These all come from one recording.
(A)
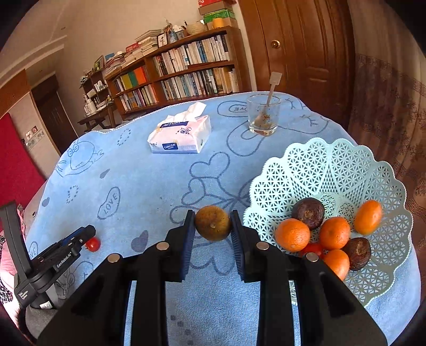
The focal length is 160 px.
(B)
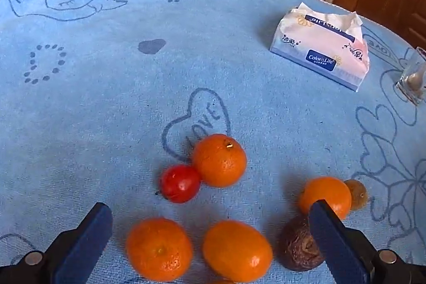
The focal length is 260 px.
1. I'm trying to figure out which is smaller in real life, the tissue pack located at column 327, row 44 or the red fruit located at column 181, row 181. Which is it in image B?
red fruit
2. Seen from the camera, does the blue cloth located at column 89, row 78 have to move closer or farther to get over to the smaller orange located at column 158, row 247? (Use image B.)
closer
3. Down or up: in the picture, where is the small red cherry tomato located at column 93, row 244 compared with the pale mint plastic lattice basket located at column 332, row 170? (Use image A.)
down
